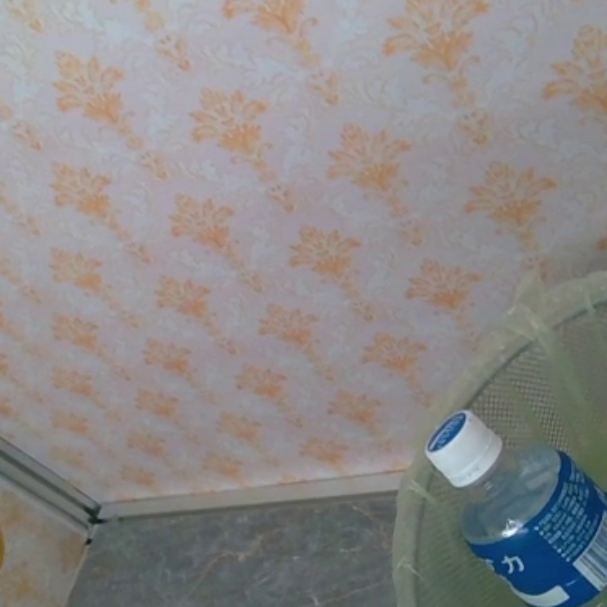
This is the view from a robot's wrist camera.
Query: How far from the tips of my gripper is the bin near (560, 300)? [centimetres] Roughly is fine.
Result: 26 cm
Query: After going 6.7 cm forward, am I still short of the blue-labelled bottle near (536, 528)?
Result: yes
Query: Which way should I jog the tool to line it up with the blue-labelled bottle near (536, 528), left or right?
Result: right
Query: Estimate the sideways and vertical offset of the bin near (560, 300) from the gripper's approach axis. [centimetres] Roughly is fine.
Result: 12 cm right / 7 cm down
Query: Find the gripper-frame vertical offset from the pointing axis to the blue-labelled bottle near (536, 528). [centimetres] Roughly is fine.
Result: 14 cm down
